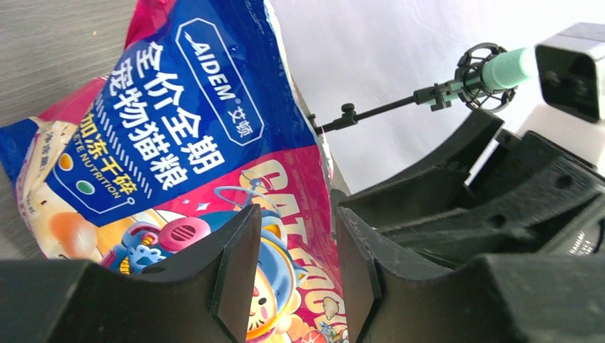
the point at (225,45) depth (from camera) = 15.4 cm.
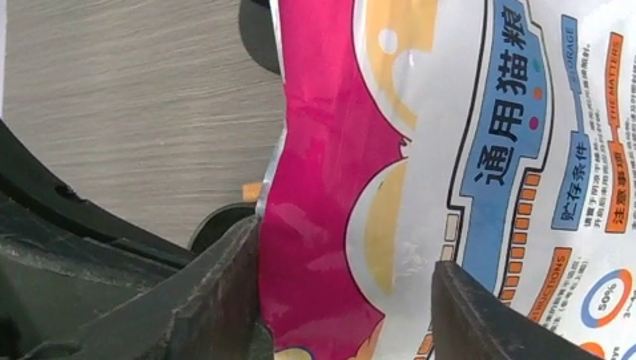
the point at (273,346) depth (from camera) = 14.2 cm.
